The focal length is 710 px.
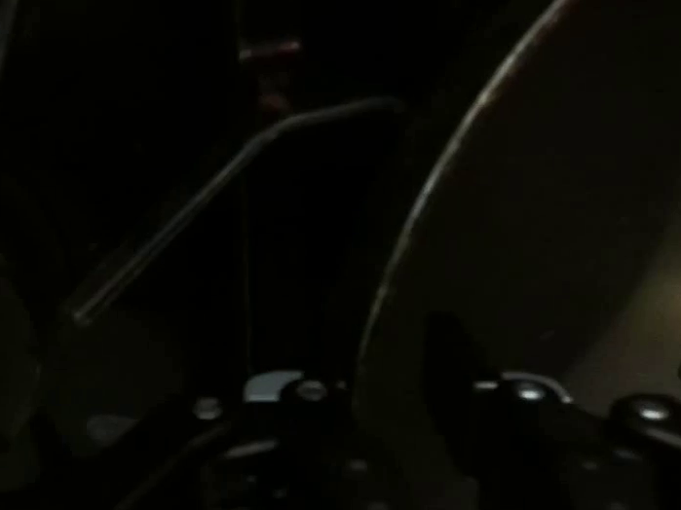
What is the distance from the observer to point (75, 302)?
0.15 meters

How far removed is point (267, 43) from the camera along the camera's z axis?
178 mm

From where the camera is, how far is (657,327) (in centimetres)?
22.5

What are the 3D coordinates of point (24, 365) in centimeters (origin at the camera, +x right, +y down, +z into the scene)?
(-8.2, 2.9, 17.7)

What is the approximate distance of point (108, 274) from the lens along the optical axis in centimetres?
14.7

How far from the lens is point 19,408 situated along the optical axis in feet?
0.59

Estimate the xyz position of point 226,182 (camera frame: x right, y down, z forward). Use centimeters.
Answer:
(-2.5, -1.6, 15.4)

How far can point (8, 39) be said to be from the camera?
120 millimetres

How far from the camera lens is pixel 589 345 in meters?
0.22

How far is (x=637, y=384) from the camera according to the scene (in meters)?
0.22

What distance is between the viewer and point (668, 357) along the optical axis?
22.4 cm

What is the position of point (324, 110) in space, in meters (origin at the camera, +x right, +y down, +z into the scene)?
(-0.004, -0.033, 0.168)
